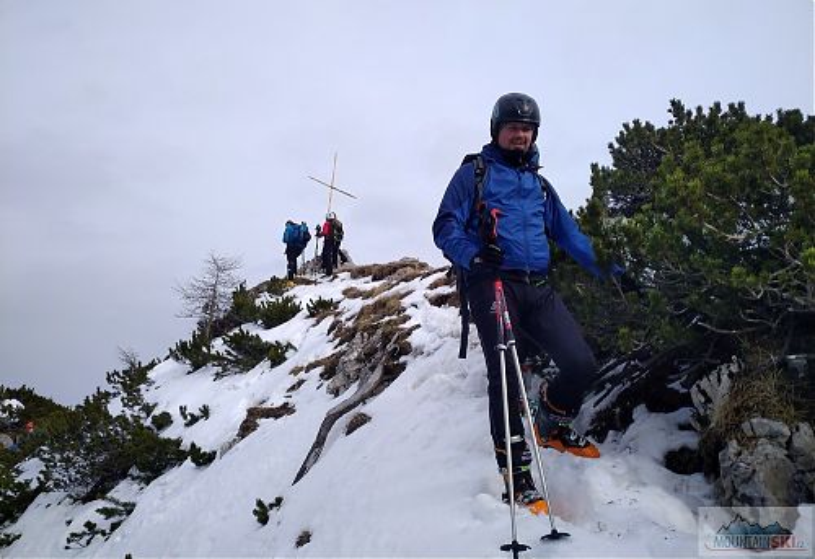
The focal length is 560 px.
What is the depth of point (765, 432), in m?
3.480
